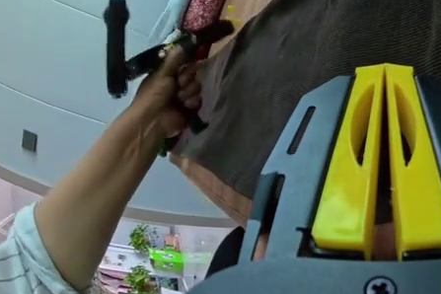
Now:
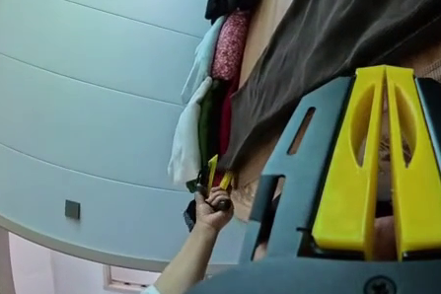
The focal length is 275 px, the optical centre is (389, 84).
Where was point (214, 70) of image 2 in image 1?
[186, 21]
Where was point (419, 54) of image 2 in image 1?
out of view
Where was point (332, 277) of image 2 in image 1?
on the gripper
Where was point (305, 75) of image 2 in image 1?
hidden
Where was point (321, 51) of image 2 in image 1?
hidden
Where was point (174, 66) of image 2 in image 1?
out of view
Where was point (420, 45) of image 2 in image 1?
out of view
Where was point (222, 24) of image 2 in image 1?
out of view
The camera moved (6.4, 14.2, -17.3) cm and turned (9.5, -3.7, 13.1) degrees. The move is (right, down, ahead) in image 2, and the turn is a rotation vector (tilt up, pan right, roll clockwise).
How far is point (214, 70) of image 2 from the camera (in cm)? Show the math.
In image 1: (186, 21)
Lens distortion: too large to triangulate
Depth by eye ≈ 106.7 cm
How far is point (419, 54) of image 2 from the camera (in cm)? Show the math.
In image 1: out of view, so can't triangulate
Depth by eye ≈ 26.0 cm
